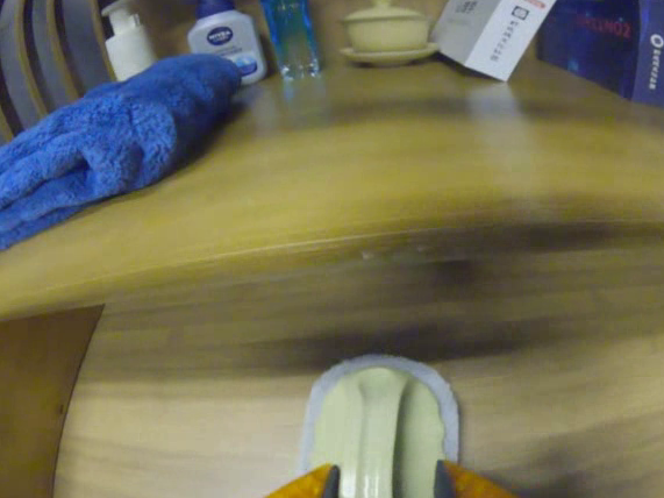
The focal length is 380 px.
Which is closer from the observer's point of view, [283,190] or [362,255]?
[362,255]

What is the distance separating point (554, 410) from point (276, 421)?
5.75 inches

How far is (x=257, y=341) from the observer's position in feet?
0.731

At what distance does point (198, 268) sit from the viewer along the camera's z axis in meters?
0.115

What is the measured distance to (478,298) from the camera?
8.47 inches

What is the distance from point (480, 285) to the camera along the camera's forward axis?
8.74 inches

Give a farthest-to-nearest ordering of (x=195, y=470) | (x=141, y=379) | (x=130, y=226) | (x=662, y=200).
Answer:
(x=141, y=379), (x=195, y=470), (x=130, y=226), (x=662, y=200)

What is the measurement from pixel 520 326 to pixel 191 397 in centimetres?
20.0

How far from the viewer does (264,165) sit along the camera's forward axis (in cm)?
15.5

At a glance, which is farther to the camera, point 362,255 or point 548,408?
point 548,408

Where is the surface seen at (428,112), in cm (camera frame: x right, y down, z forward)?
(4.5, -8.2, 18.0)

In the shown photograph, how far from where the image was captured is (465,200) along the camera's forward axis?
0.113 metres

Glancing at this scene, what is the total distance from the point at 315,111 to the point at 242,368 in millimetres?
174

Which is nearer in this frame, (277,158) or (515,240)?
(515,240)

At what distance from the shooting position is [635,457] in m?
0.115

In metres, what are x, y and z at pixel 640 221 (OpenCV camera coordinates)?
(0.099, -0.017, 0.096)

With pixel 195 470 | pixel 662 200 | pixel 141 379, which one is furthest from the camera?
pixel 141 379

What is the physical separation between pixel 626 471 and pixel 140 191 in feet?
0.935

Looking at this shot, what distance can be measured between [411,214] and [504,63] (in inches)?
7.70

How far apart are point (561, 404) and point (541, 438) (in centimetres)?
2.4

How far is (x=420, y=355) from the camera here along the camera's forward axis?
0.193 meters

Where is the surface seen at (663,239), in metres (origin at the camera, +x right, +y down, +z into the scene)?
(0.113, -0.012, 0.097)

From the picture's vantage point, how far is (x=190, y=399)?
0.654ft
